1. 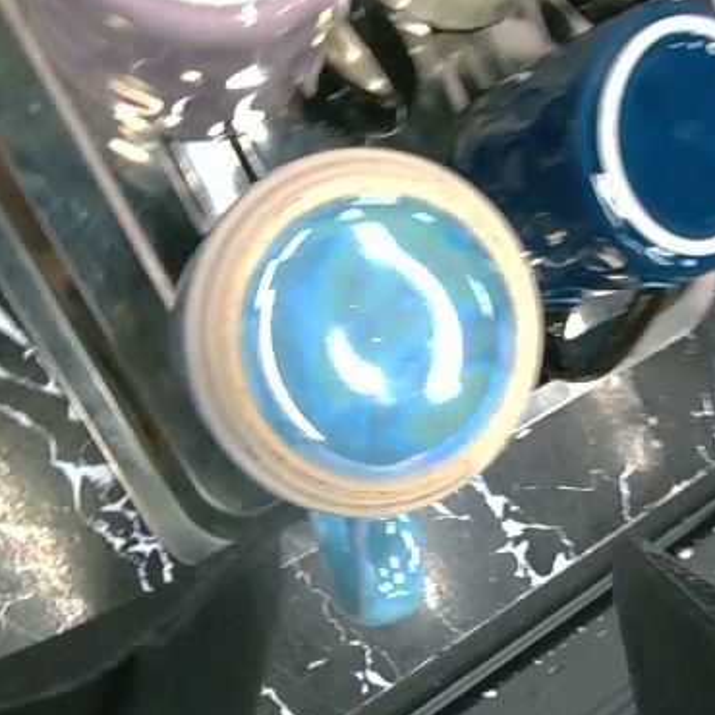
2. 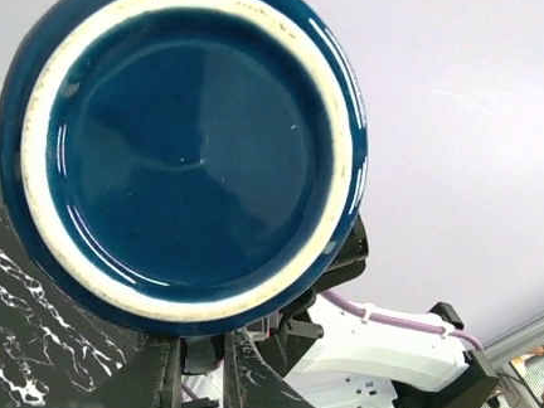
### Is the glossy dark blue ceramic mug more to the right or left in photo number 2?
left

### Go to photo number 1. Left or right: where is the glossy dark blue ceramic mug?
right

